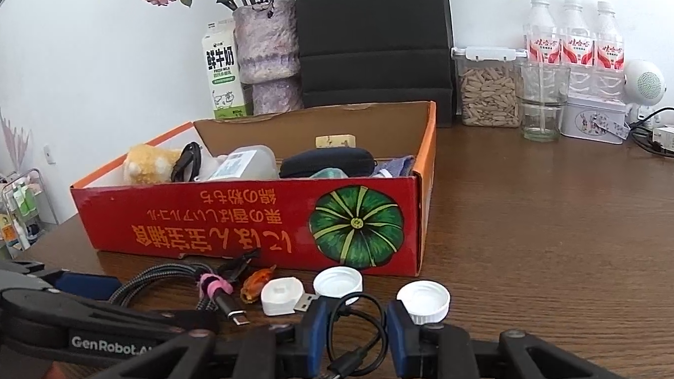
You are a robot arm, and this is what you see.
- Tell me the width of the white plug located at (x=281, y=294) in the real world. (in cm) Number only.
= 2.7
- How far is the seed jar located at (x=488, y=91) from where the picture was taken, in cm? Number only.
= 53.1
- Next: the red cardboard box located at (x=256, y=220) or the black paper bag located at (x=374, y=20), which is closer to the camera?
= red cardboard box
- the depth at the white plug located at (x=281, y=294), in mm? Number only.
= 225
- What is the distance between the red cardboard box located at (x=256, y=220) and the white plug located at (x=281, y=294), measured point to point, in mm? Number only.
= 54
